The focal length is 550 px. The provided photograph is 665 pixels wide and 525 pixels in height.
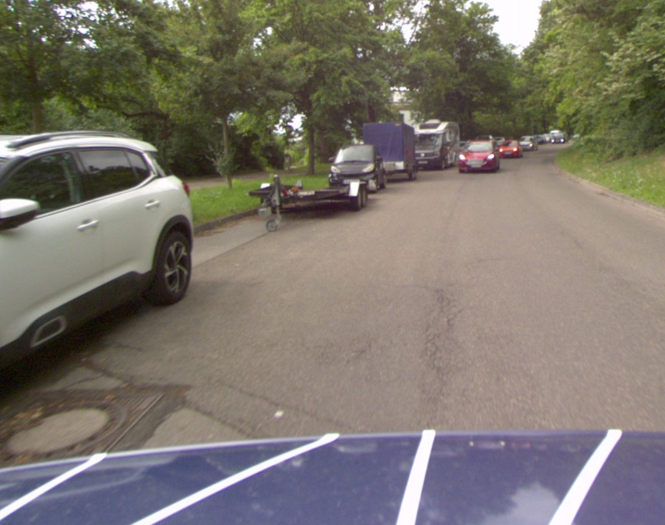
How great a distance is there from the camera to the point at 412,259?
7.90 m

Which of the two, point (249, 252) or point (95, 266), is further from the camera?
point (249, 252)

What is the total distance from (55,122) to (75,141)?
3.06 feet

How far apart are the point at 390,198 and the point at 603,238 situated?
9031 millimetres

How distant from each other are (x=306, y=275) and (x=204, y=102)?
379 inches

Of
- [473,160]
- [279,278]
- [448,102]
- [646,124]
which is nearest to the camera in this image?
[279,278]

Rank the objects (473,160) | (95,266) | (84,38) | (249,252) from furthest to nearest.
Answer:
(473,160)
(84,38)
(249,252)
(95,266)

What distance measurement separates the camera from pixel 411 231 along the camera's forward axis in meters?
10.2

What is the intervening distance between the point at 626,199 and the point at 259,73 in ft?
35.4

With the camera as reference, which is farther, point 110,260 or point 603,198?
point 603,198

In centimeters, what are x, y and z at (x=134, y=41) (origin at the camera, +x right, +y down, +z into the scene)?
(-355, -409, 1030)

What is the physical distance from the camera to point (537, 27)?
4877 cm

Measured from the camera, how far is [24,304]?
394cm

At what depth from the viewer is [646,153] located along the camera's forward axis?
1637 cm

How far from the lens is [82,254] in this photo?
14.7ft

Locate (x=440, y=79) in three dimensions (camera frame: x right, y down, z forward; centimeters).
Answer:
(819, -1367, 3911)

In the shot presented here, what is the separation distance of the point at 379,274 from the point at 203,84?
32.2ft

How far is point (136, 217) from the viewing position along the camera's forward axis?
522cm

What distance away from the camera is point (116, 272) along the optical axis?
4.93 metres

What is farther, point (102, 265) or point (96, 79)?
point (96, 79)

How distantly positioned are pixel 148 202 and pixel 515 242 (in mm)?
4893

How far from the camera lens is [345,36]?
25.0m

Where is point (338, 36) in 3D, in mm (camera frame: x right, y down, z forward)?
(289, -9611, 22434)
